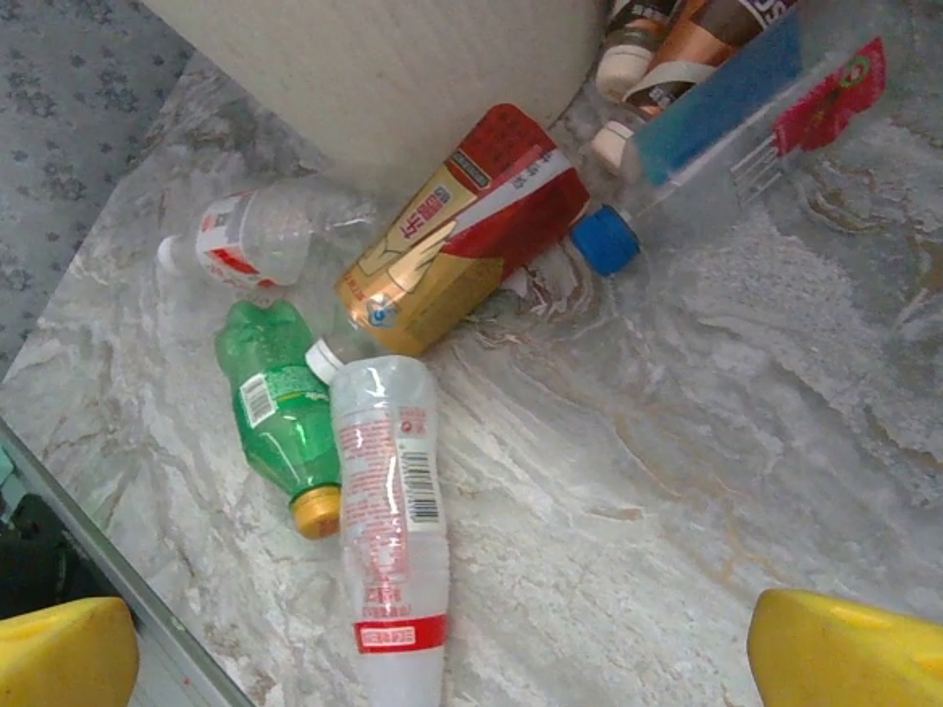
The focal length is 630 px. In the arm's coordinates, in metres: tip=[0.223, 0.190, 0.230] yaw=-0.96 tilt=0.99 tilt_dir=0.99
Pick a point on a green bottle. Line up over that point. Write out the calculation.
Green bottle: pixel (281, 404)
Where the gripper would land: (696, 661)
Error right in the picture ≈ -0.188 m
Error up in the picture ≈ 0.139 m
Picture right, in the arm's axes = (cos(yaw), sin(yaw)) = (cos(-0.96), sin(-0.96)) = (0.574, -0.819)
Picture up, in the arm's axes = (-sin(yaw), cos(yaw)) = (0.819, 0.574)
Move = error right × picture right + error up × picture up = -0.188 × (0.574, -0.819) + 0.139 × (0.819, 0.574) = (0.006, 0.234) m
New position = tip + move = (0.223, 0.190) + (0.006, 0.234) = (0.229, 0.424) m
Distance to move = √(0.006² + 0.234²) = 0.234 m
Lined up before the move (within 0.02 m)? 0.234 ≥ 0.02, so no
